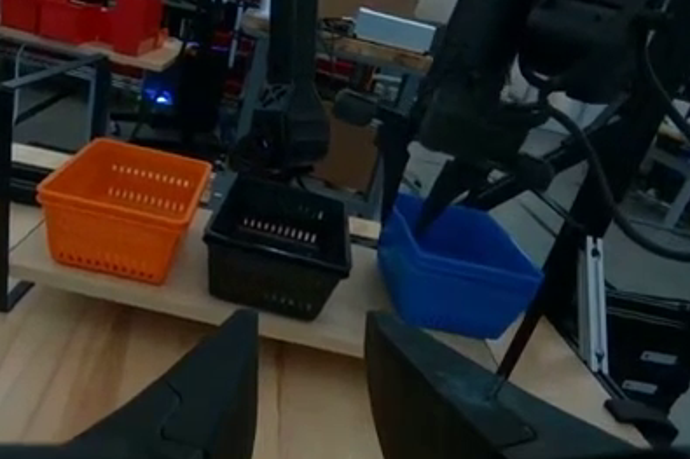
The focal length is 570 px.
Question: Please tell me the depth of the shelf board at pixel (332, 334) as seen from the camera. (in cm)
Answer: 45.3 cm

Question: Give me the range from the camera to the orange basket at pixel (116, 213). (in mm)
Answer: 412 mm

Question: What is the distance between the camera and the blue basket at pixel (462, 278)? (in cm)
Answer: 43.4 cm

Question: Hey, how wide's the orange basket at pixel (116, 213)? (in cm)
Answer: 10.9 cm

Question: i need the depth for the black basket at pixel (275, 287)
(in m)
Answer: 0.440 m

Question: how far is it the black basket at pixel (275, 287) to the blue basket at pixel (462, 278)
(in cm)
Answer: 14.4 cm

